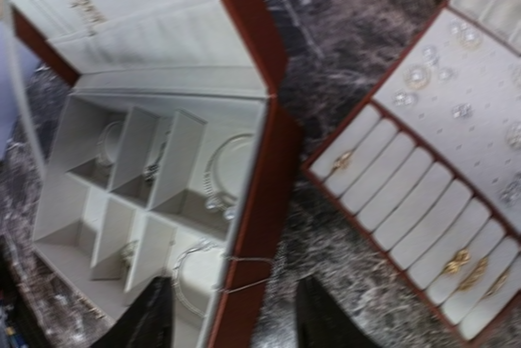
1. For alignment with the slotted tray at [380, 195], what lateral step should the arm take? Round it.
8 cm right
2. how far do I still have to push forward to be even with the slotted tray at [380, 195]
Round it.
6 cm
